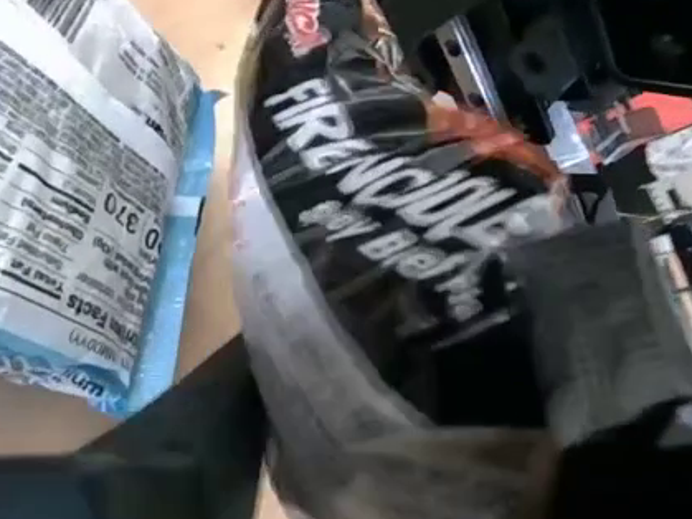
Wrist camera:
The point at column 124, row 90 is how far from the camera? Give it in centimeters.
13.2 cm.
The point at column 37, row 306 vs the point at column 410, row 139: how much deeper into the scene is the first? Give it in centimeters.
2.7 cm.
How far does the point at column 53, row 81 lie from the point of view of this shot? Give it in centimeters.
11.3 cm.
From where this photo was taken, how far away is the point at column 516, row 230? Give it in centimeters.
6.9 cm.
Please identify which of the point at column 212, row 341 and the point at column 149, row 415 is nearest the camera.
The point at column 149, row 415.
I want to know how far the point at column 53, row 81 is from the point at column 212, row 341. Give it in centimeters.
9.3 cm.
